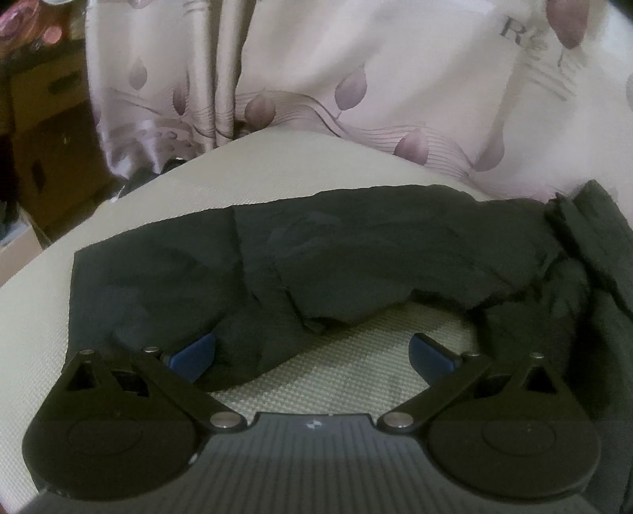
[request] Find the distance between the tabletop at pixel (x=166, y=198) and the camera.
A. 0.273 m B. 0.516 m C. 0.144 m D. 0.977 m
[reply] A
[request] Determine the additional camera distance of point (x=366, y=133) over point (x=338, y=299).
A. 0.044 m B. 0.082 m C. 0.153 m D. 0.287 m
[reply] D
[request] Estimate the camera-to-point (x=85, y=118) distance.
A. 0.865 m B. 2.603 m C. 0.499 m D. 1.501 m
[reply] C
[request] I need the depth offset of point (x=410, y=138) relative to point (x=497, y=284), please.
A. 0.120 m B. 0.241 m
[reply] B
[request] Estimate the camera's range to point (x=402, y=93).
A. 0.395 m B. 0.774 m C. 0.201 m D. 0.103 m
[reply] A
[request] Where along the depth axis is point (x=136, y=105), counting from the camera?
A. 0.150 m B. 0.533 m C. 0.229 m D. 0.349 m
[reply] B
